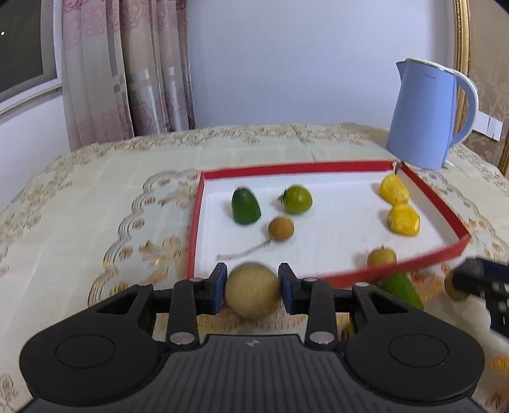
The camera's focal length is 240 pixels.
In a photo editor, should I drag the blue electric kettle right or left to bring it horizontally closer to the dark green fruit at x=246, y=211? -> left
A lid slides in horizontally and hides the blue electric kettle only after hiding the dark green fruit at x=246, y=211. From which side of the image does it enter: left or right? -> left
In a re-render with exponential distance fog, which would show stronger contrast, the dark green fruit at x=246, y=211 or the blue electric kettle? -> the dark green fruit
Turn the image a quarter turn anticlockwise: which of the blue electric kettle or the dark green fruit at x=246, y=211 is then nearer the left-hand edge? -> the blue electric kettle
